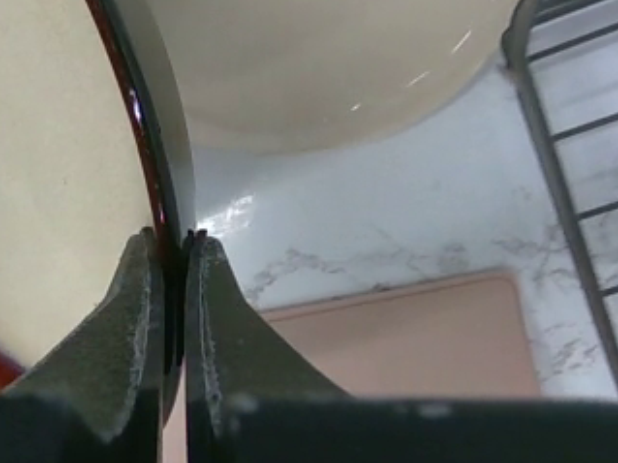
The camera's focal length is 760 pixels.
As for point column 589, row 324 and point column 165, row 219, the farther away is point column 589, row 324.
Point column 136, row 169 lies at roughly 14.8 cm from the camera.
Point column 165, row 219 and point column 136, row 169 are 2.6 cm apart.
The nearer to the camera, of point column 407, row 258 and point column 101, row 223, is point column 101, row 223.
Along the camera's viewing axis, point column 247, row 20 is 28.8 cm out.
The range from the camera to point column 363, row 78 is 29.3 cm.
